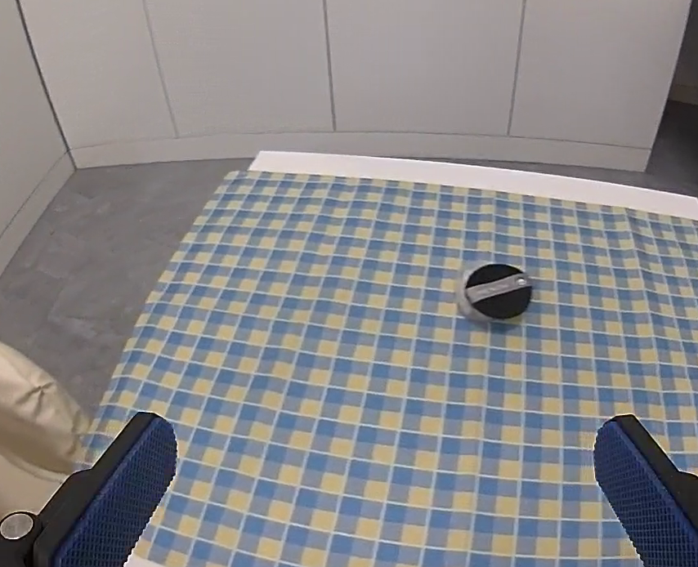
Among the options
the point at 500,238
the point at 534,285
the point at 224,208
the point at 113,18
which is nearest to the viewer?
the point at 534,285

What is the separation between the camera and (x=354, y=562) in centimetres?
27.9

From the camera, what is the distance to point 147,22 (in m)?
1.10

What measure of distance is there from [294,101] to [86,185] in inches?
28.25

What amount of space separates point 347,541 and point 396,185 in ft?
1.19

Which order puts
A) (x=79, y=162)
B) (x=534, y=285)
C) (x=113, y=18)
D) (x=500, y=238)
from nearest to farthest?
(x=534, y=285), (x=500, y=238), (x=113, y=18), (x=79, y=162)

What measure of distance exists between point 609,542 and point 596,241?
294 millimetres

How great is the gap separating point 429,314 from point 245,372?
15.6 cm

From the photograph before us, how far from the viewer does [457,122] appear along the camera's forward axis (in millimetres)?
1253

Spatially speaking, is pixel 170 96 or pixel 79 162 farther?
pixel 79 162

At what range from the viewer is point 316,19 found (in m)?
1.08

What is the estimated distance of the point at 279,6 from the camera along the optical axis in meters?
1.06

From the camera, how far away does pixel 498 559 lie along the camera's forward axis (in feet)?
0.89

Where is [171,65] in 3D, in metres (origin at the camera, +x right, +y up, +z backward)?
(-0.485, 0.578, -1.197)

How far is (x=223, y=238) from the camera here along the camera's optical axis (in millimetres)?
489

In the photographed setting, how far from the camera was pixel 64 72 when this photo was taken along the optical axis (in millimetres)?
1217

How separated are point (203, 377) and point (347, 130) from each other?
105.6cm

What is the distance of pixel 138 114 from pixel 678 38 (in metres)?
1.50

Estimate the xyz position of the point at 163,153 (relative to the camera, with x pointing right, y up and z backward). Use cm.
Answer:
(-56.6, 39.1, -141.7)

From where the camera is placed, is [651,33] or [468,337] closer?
[468,337]

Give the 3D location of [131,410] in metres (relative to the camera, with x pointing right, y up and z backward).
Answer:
(-0.171, -0.099, -0.359)

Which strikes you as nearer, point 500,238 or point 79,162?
point 500,238

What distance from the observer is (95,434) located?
1.137ft
